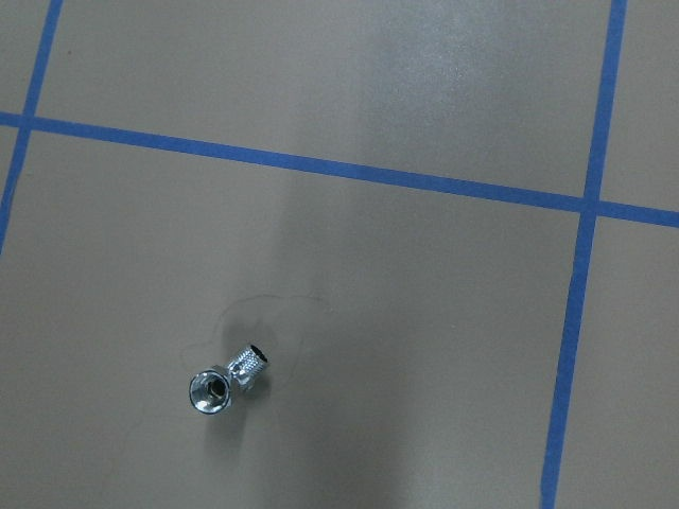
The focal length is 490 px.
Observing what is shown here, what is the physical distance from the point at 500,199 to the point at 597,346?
4.37 inches

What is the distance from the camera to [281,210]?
0.337 meters

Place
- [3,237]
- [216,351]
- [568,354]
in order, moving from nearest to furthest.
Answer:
1. [568,354]
2. [216,351]
3. [3,237]

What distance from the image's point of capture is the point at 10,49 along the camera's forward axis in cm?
36.9

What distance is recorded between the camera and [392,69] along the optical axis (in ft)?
1.110

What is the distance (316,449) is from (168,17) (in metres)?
0.324

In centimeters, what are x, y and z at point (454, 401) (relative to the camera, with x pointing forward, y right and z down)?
(31.5, 7.4, 9.6)

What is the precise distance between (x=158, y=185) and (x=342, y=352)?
0.175 m

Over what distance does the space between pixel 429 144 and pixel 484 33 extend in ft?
0.282

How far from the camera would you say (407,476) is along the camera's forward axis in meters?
0.313

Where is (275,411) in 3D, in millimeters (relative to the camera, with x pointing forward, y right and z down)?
(325, -43, 106)

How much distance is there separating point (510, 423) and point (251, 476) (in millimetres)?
172

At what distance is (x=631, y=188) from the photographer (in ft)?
1.035

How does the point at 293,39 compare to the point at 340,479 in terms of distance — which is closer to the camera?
the point at 340,479

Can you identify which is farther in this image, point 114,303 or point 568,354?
point 114,303

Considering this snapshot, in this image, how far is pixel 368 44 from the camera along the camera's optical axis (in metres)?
0.342

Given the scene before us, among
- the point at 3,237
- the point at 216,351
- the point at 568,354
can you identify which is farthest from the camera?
the point at 3,237

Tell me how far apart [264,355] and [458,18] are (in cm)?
26.6

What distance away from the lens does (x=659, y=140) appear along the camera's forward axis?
0.316 metres

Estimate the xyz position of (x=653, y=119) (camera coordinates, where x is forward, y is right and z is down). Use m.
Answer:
(0.318, 0.204, -0.087)

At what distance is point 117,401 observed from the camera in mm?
337

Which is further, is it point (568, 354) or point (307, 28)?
point (307, 28)

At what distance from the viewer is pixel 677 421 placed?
0.987ft
